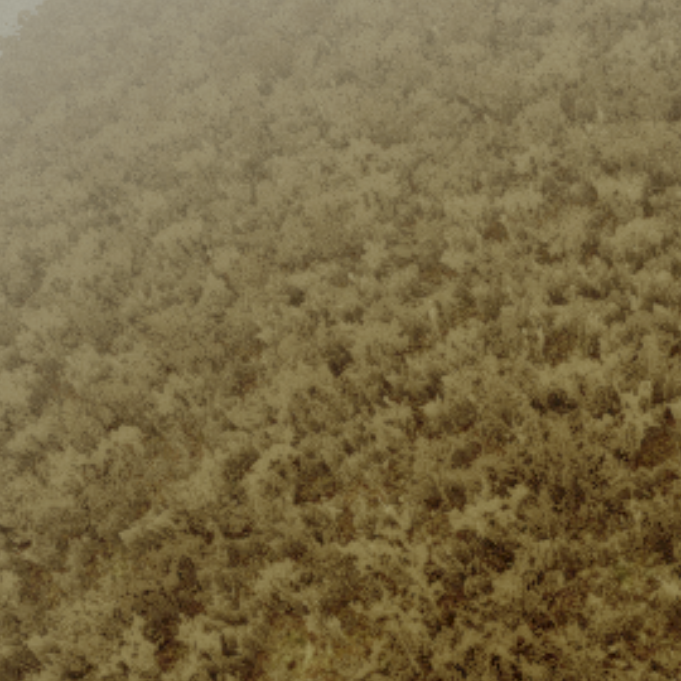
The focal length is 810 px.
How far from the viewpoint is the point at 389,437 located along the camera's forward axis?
666 centimetres

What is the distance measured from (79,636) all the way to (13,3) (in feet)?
92.8

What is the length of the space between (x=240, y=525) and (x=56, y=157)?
395 inches

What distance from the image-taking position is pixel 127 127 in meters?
13.9

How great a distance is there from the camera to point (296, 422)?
281 inches

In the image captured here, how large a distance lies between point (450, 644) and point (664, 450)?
2.14 m

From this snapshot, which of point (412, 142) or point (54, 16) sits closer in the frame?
point (412, 142)

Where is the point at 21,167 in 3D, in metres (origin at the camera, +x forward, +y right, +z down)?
(14.76, -5.44, -3.01)

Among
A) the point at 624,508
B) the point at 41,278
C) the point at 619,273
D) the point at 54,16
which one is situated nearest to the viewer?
the point at 624,508

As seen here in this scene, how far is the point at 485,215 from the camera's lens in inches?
332

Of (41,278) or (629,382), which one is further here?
(41,278)

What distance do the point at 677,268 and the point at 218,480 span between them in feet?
14.6

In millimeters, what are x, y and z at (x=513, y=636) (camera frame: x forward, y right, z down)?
(4673, 1039, 1743)

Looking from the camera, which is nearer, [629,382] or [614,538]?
[614,538]

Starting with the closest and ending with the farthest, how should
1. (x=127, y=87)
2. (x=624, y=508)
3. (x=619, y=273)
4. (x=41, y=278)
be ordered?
(x=624, y=508) < (x=619, y=273) < (x=41, y=278) < (x=127, y=87)

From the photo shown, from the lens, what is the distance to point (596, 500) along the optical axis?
5571mm

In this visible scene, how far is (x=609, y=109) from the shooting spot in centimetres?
840

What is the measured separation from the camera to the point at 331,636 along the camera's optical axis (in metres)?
5.81

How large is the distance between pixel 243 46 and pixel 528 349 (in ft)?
35.4

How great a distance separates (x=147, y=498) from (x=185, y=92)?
26.8 ft

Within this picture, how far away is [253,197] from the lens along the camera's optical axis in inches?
443

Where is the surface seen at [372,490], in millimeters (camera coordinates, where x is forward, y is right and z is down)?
(6670, 298, 1235)

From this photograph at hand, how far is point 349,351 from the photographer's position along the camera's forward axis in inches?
308
